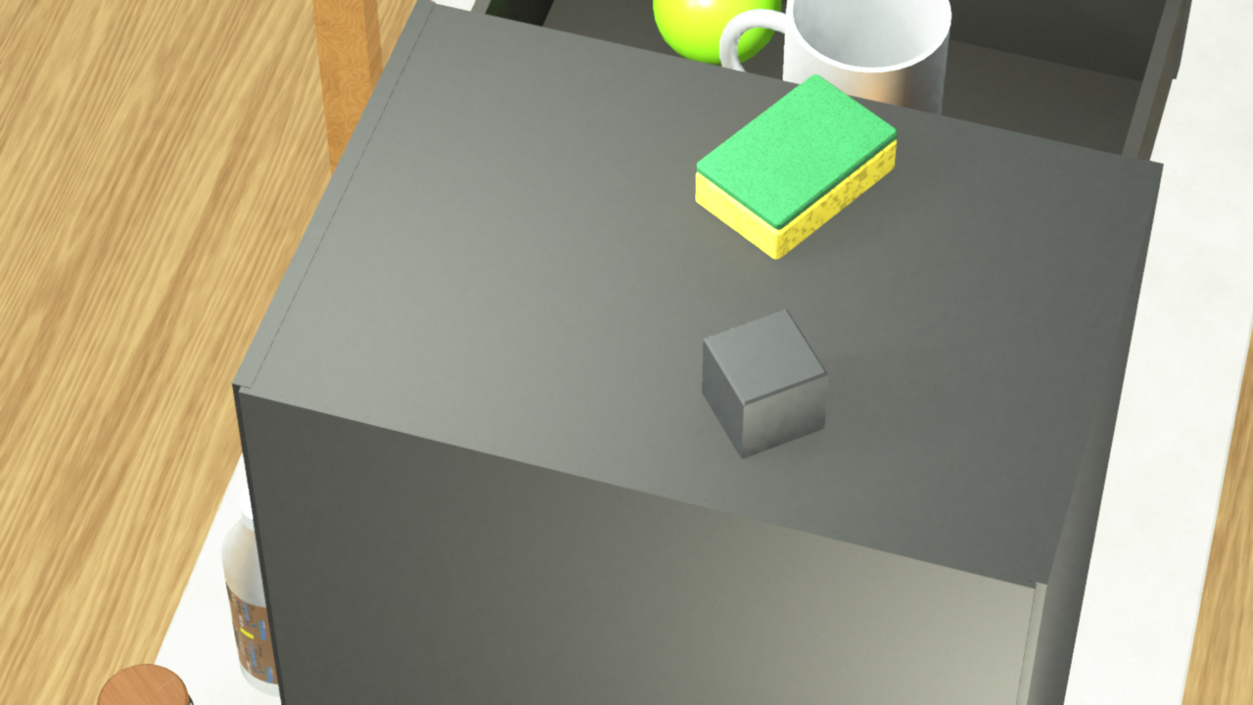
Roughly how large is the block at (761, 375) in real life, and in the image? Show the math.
Real size ≈ 5.9 cm
Opposite edges: (743, 324), (786, 441)
Apparent size = √((786 - 743)² + (441 - 324)²) = 125 px
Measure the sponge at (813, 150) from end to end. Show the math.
Real size ≈ 9.2 cm
Opposite edges: (724, 221), (866, 109)
Apparent size = √((866 - 724)² + (221 - 109)²) = 181 px
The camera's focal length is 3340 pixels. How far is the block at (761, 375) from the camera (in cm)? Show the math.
Depth = focal length · real size / apparent size = 3340 · 5.9 / 125 = 157.6 cm
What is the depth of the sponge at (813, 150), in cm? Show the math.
Depth = focal length · real size / apparent size = 3340 · 9.2 / 181 = 169.8 cm
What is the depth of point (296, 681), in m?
1.777
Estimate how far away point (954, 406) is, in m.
1.578
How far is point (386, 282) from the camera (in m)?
1.627
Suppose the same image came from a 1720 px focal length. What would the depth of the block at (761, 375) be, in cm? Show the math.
Depth = focal length · real size / apparent size = 1720 · 5.9 / 125 = 81.2 cm
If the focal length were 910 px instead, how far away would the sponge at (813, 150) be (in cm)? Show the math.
Depth = focal length · real size / apparent size = 910 · 9.2 / 181 = 46.3 cm
